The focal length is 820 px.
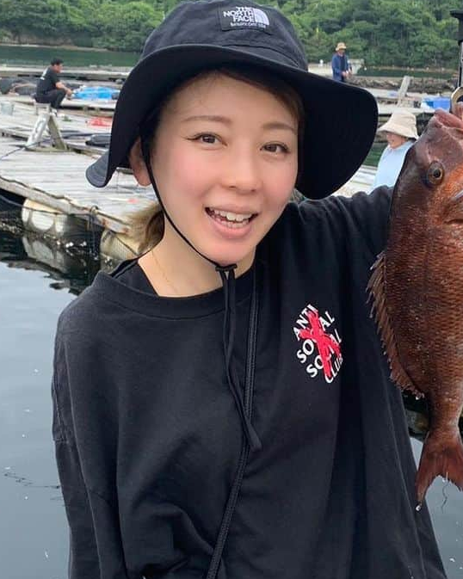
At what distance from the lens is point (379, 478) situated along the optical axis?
1548 millimetres

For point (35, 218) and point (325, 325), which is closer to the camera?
point (325, 325)

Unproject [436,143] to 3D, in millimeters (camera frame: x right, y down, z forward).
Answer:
(392, -276, 1588)

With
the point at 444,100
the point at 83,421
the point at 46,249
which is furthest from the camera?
the point at 444,100

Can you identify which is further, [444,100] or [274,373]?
[444,100]

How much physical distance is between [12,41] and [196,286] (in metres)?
87.4

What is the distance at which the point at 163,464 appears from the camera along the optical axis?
1414 mm

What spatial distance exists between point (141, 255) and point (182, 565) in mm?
597

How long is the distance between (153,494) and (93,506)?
115mm

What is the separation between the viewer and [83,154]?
1860 centimetres

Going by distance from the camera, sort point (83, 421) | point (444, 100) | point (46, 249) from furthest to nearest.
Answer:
point (444, 100), point (46, 249), point (83, 421)

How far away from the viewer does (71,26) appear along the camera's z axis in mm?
81950

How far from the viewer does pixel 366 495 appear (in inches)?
61.4

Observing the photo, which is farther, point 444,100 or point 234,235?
point 444,100

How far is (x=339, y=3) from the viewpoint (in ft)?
247

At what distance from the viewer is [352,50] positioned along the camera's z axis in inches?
2750

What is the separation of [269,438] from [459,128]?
0.69 m

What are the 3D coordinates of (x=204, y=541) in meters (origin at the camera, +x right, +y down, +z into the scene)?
(-0.05, 0.46, 1.46)

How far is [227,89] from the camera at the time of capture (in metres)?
1.44

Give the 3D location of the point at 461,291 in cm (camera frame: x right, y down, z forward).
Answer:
(46, 0, 164)

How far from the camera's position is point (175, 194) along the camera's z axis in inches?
59.0

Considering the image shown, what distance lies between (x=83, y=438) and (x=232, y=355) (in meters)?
0.30

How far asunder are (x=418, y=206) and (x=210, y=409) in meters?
0.56
